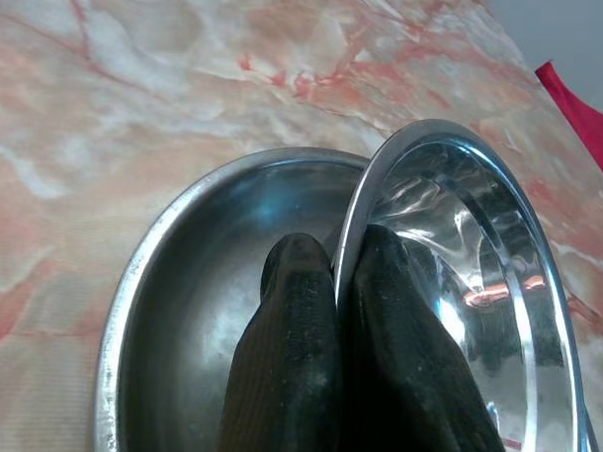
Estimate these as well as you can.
Between the spot at pixel (76, 446) and the spot at pixel (477, 180), which is at greater depth?
the spot at pixel (477, 180)
Between the spot at pixel (130, 346) and the spot at pixel (518, 206), which is at greater depth?
the spot at pixel (518, 206)
Between the spot at pixel (598, 375) and the spot at pixel (484, 323), which is at greater depth?
the spot at pixel (598, 375)
What's the range from the camera to the spot at pixel (193, 33)? Roughly is fine.
roughly 25 cm
What's the straight distance from the spot at pixel (598, 375) over to the spot at pixel (193, 33)? Roughly is fine.
roughly 32 cm
Straight-line distance, the spot at pixel (477, 180) to the spot at pixel (484, 323)? Roughly is fine.
roughly 7 cm
